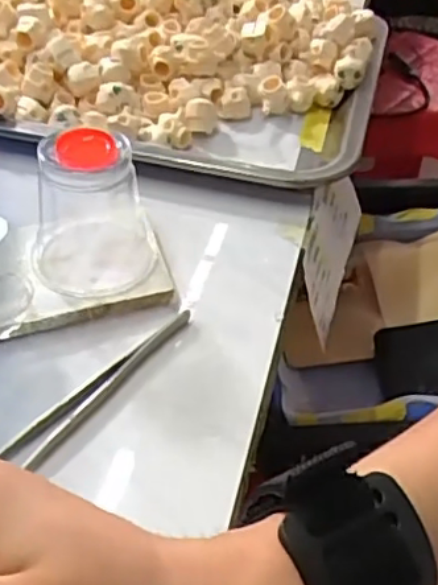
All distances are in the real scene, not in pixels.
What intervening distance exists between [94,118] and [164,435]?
22.1 centimetres

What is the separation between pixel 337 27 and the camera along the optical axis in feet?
1.62

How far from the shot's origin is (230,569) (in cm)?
16.9

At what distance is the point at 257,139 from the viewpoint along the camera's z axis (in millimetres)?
462

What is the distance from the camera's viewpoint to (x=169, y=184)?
1.391ft

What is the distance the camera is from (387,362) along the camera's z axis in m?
0.62

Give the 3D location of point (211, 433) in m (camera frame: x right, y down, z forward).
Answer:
(-0.003, 0.057, 0.297)

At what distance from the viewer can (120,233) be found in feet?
1.22

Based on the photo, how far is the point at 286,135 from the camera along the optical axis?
1.547 ft

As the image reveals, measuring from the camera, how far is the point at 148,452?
28.5 cm

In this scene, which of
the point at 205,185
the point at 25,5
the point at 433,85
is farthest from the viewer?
the point at 433,85

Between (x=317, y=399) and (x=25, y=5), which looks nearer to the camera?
(x=25, y=5)

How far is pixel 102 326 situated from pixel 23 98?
0.18 metres

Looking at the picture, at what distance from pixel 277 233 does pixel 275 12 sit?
18.4 centimetres

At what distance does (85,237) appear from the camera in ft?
1.21

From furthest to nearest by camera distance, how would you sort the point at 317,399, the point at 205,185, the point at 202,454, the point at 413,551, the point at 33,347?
the point at 317,399 > the point at 205,185 > the point at 33,347 > the point at 202,454 > the point at 413,551

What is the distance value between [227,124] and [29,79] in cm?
12.4

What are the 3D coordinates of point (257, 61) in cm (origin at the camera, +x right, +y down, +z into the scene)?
(2.6, -15.6, 50.4)

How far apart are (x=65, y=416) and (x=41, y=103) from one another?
23.2 centimetres

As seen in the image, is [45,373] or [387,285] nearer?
[45,373]

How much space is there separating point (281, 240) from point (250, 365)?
91mm

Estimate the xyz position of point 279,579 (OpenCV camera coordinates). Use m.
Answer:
(0.014, 0.067, 0.170)

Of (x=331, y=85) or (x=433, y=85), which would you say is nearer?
(x=331, y=85)
